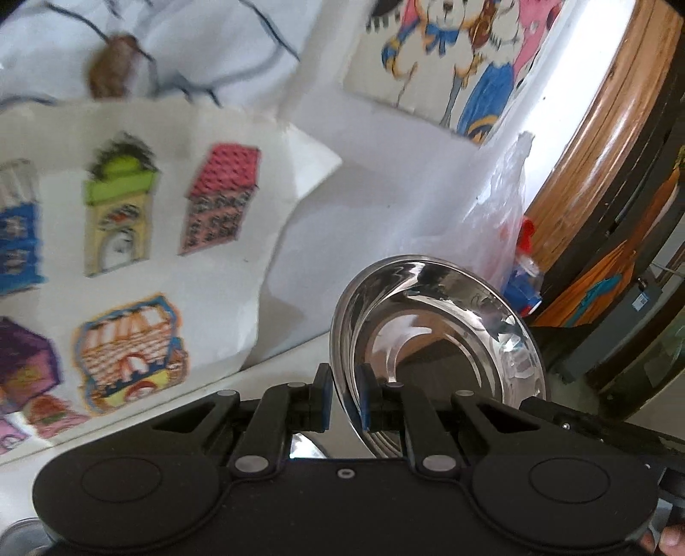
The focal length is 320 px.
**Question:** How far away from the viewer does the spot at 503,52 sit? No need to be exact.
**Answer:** 21 cm.

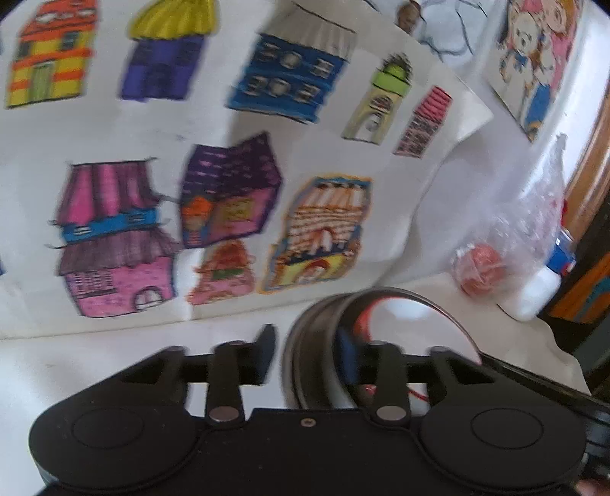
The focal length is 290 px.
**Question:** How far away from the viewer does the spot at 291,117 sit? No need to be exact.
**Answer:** 14 cm.

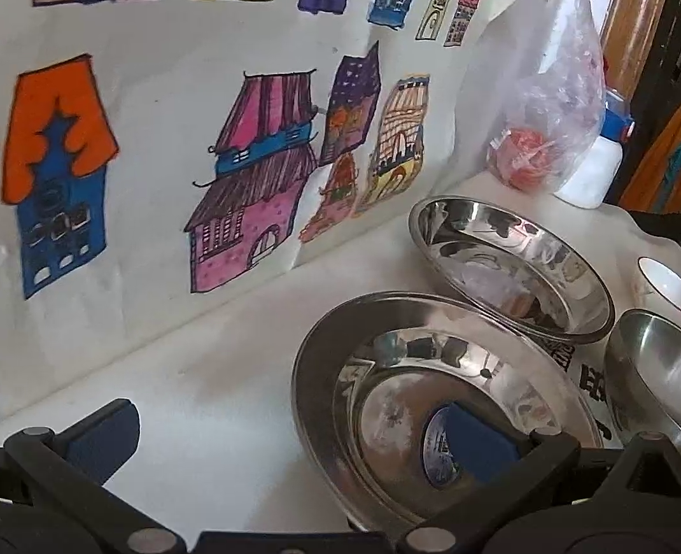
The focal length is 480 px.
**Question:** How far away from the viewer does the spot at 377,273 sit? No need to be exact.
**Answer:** 31 cm.

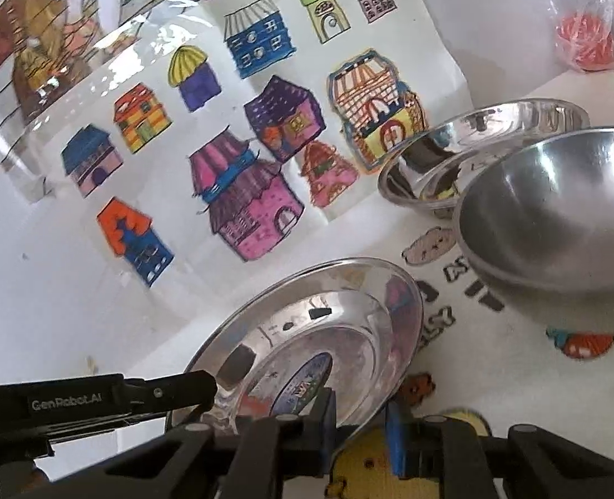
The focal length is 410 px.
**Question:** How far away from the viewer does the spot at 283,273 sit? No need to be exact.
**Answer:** 34 cm.

